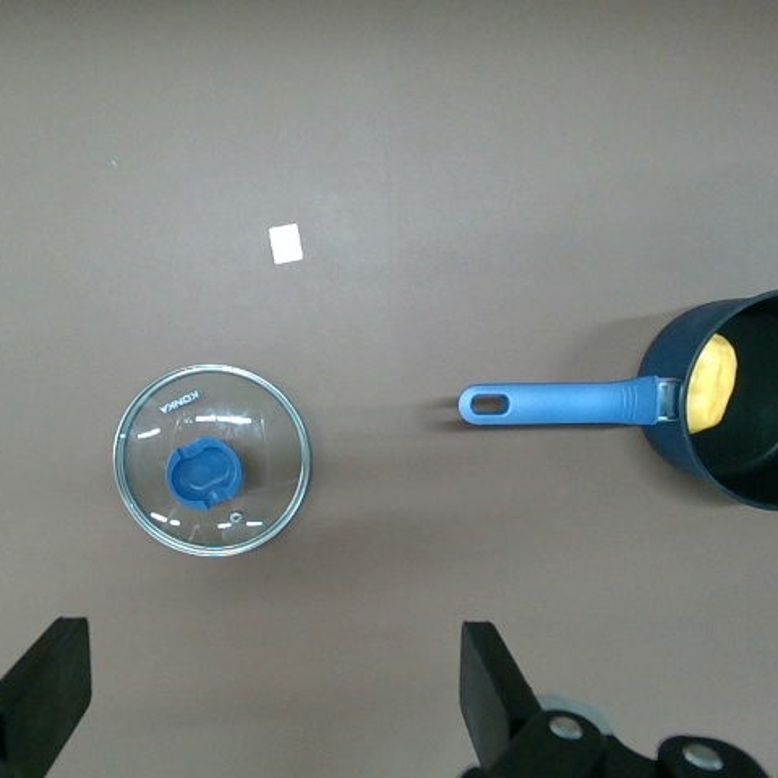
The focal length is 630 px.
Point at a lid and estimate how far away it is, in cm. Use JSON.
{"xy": [214, 482], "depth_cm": 50.5}
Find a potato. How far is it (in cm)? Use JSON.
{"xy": [713, 384], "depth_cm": 50.5}
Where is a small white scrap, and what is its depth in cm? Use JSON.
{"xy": [287, 243], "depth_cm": 53.8}
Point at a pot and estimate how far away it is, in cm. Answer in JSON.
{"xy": [769, 438], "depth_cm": 54.4}
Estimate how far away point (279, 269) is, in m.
0.540
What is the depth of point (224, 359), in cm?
54.7
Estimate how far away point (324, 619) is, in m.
0.570
